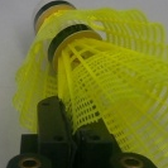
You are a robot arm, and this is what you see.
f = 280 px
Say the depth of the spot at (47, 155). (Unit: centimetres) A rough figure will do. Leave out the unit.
7

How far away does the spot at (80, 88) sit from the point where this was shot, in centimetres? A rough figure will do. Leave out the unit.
9

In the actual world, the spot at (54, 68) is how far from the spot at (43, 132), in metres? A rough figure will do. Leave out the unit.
0.04

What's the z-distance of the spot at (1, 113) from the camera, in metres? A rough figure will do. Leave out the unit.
0.13

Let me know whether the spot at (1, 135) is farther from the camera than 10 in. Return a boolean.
false

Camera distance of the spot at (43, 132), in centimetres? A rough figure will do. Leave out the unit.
8

